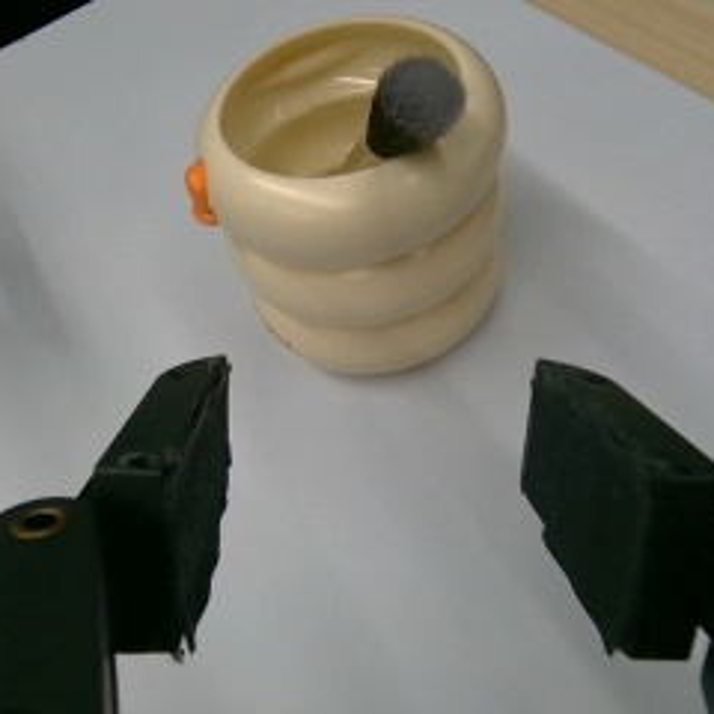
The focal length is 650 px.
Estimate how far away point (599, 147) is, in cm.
30.0
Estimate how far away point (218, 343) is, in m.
0.287
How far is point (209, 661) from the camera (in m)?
0.218
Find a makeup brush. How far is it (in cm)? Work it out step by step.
Location: (417, 96)
Opposite edges: (370, 107), (438, 137)
Span in the image = √((438 - 370)² + (137 - 107)²) = 74 px
Physical span ≈ 1.9 cm
Depth = focal length · physical span / span in the image = 650 · 1.9 / 74 = 16.7 cm
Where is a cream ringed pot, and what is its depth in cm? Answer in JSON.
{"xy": [364, 245], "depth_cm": 18.9}
